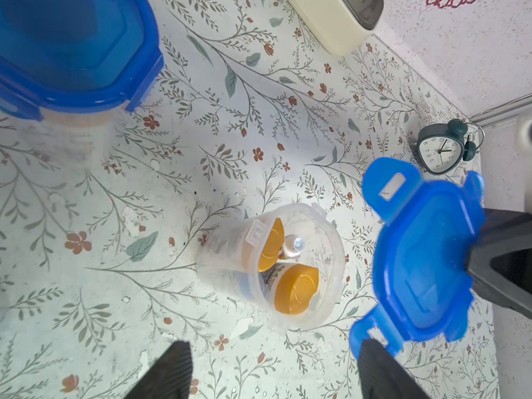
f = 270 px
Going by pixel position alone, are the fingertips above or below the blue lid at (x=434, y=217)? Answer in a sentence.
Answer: The fingertips appear below the blue lid at (x=434, y=217) in the frame.
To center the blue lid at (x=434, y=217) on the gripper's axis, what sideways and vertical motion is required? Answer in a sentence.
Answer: The offset is 8.6 cm right and 1.4 cm up.
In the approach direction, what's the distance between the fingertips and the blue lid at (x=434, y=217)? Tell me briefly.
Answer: Estimated 6.8 cm.
